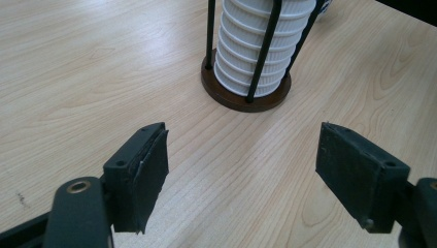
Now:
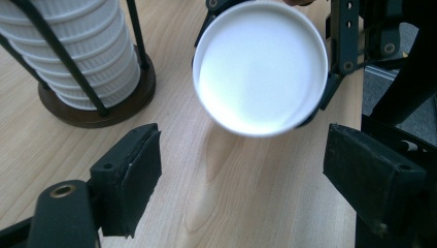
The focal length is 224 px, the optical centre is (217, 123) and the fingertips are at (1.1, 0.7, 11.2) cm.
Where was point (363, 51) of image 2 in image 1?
out of view
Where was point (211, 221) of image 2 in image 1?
[326, 223]
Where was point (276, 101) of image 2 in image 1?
out of view
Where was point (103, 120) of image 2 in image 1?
[245, 105]
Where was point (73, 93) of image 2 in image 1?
[237, 76]
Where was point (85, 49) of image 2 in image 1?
[280, 43]
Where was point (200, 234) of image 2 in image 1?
[315, 230]
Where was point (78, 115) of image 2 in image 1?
[229, 95]
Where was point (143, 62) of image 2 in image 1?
[286, 71]
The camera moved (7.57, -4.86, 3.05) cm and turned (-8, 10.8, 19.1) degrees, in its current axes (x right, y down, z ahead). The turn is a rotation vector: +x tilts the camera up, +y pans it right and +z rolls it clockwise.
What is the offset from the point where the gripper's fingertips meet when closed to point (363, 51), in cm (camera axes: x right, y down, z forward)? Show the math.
Same point in image 1: out of view, so can't triangulate
Estimated depth ≈ 13.0 cm
Right of the camera = (x − centre x) × depth / focal length = (363 − 217) × 13.0 / 224 = 8.5 cm
Down from the camera = (y − centre y) × depth / focal length = (51 − 123) × 13.0 / 224 = -4.2 cm
From the fingertips = (right, down, depth) − fingertips = (8.5, -4.2, 13.0) − (1.1, 0.7, 11.2) = (7.4, -4.9, 1.8) cm
Would closing now pinch that exact spot? no
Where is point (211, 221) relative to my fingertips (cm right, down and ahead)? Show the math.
Same point in image 1: (326, 223)
Lens distortion: small
Corrected for the turn = (326, 223) rotated by (8, -10.8, -19.1) degrees = (293, 153)
Disparity in x = 293 − 211 = 82 px
Pixels from centre = 293 − 217 = 76 px
Depth = (focal length × move right − pixels from centre × move ahead) / disparity = (224 × 7.57 − 76 × 3.05) / 82 = (1695.68 − 231.8) / 82 = 1463.88 / 82 = 17.9 cm
Right of the camera = (x − centre x) × depth / focal length = (211 − 217) × 17.9 / 224 = -0.5 cm
Down from the camera = (y − centre y) × depth / focal length = (221 − 123) × 17.9 / 224 = 7.8 cm
From the fingertips = (right, down, depth) − fingertips = (-0.5, 7.8, 17.9) − (1.1, 0.7, 11.2) = (-1.6, 7.1, 6.7) cm
Would closing now pinch that exact spot? no
